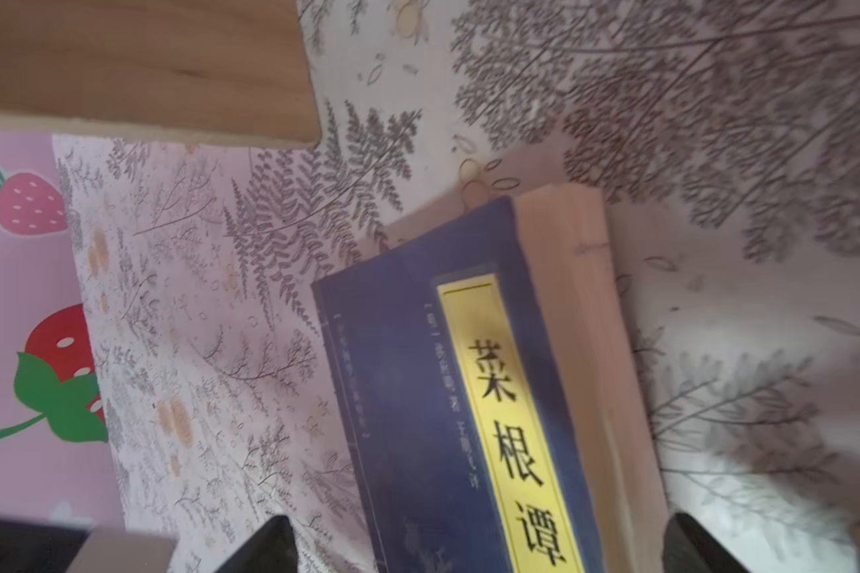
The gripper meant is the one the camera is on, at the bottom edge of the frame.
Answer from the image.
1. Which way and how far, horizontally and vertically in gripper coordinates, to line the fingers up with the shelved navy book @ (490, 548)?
right by 0.2 cm, then down by 3.2 cm
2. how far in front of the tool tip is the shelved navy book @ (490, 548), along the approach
2.2 cm
